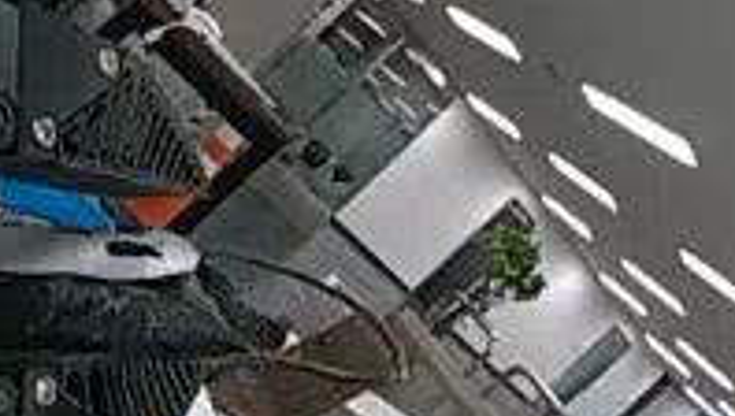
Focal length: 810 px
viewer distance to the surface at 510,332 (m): 7.87
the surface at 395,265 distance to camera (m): 7.73
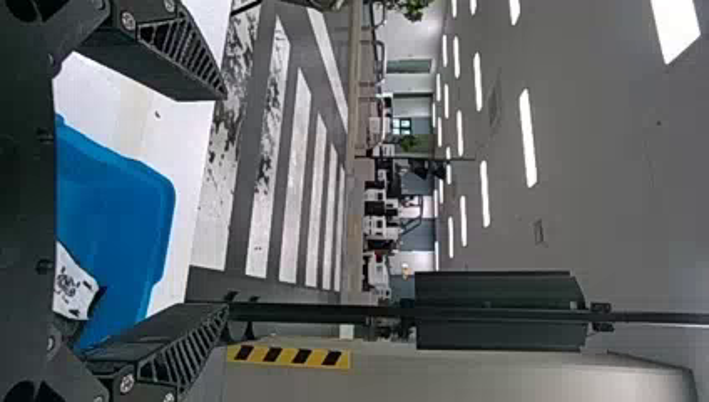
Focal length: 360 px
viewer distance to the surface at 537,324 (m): 1.54
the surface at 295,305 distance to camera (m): 1.61
